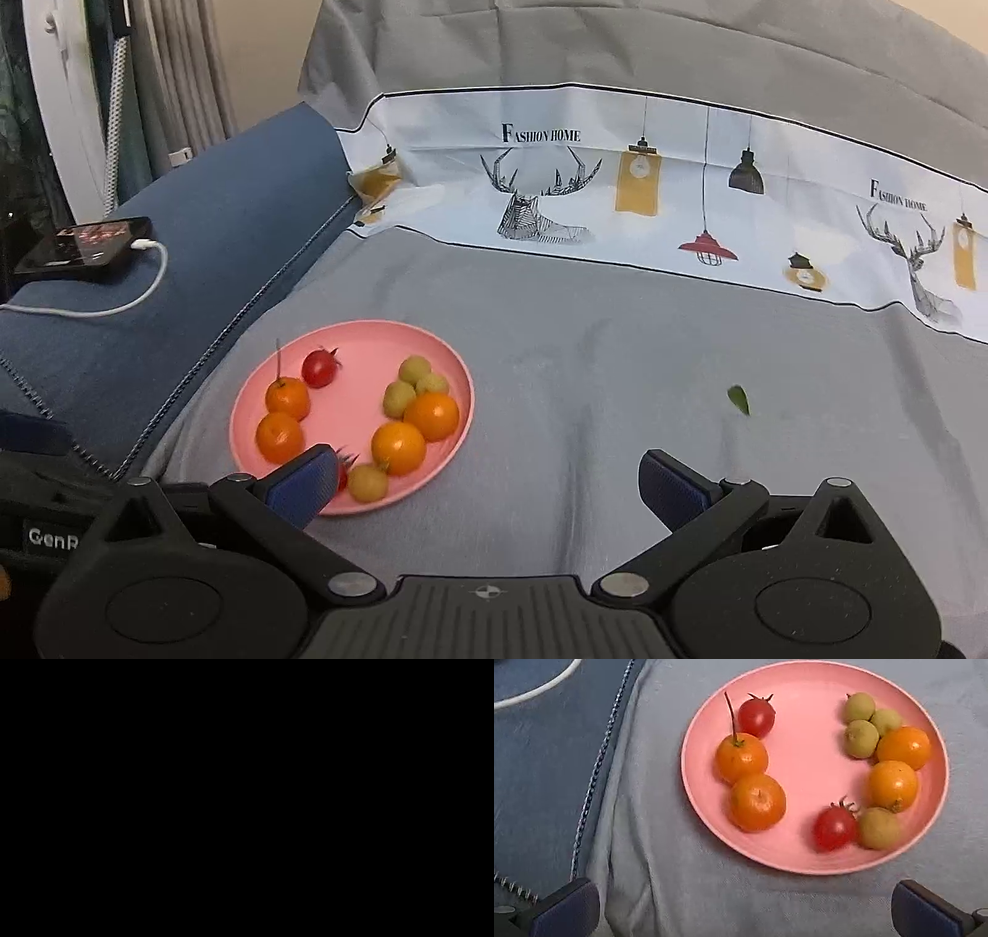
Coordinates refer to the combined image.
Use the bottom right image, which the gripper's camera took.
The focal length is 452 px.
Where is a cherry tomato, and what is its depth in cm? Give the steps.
Pixel: (756, 715)
Opposite edges: (736, 714), (775, 718)
Apparent size = sqrt((775 - 736)^2 + (718 - 714)^2) = 39 px
Physical size ≈ 3.1 cm
Depth = focal length * physical size / apparent size = 452 * 3.1 / 39 = 35.9 cm
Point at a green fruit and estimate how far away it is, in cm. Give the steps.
Pixel: (879, 828)
Opposite edges: (876, 851), (883, 810)
Apparent size = sqrt((883 - 876)^2 + (851 - 810)^2) = 42 px
Physical size ≈ 2.8 cm
Depth = focal length * physical size / apparent size = 452 * 2.8 / 42 = 30.1 cm
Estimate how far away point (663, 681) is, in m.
0.393
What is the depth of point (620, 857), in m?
0.295
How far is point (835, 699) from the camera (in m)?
0.383
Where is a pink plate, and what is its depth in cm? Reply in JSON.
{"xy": [809, 758], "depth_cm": 35.2}
